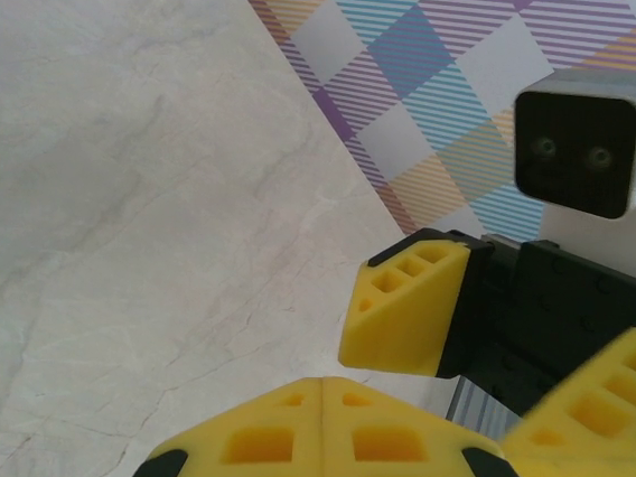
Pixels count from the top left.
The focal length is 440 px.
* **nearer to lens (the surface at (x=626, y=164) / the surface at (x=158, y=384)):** The surface at (x=626, y=164)
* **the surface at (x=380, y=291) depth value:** 156 millimetres
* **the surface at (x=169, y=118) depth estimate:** 409 millimetres
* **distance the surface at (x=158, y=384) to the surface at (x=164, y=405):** 15 millimetres
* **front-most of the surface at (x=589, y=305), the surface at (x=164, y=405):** The surface at (x=589, y=305)
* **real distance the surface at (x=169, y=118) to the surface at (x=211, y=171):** 62 millimetres
